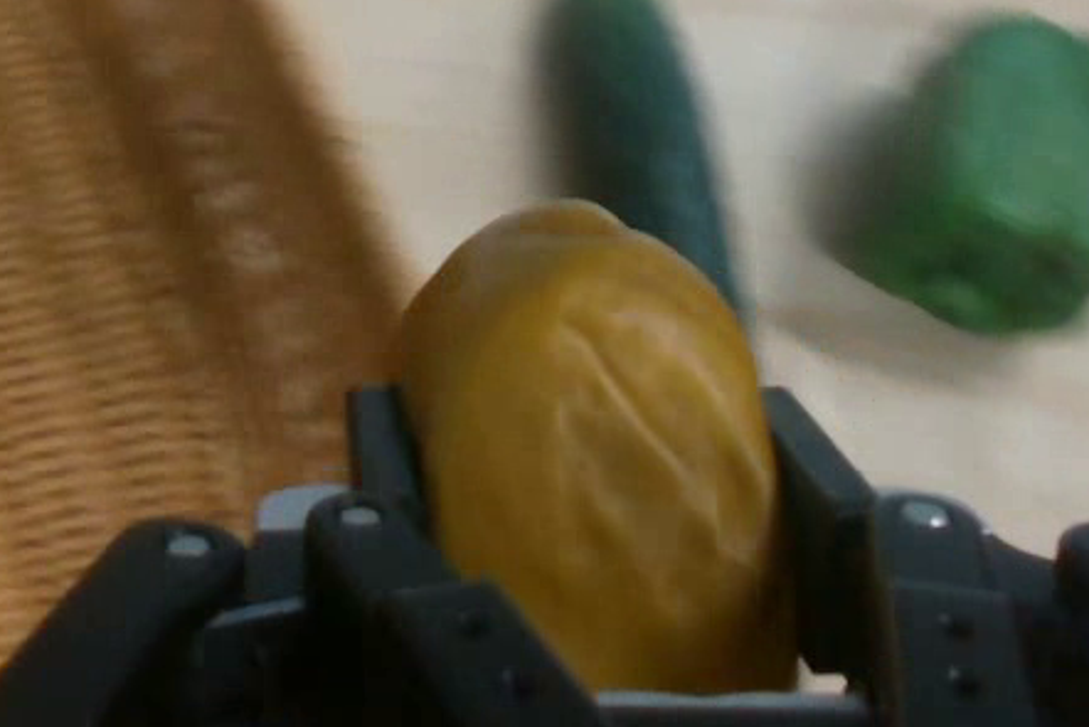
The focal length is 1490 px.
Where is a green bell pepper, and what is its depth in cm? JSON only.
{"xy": [991, 173], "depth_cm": 38.2}
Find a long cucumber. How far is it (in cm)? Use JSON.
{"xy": [629, 124], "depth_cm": 41.7}
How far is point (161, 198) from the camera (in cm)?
41.6
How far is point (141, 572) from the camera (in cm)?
12.8
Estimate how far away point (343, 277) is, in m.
0.381
